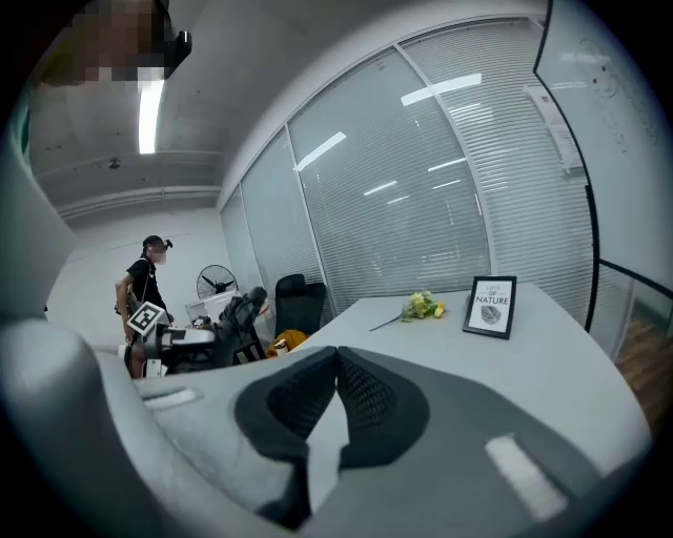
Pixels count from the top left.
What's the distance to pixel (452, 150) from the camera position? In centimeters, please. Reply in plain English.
The distance between the lens and pixel (452, 150) is 59.2 cm.

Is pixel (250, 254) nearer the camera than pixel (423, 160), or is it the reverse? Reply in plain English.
Comparing pixel (250, 254) and pixel (423, 160), the smaller distance from the camera belongs to pixel (423, 160).

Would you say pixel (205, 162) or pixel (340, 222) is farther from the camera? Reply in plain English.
When pixel (205, 162) and pixel (340, 222) are compared by camera distance, the farther is pixel (205, 162).

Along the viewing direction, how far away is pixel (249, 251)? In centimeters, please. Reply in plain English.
Seen from the camera, pixel (249, 251) lies at a depth of 202.9 cm.

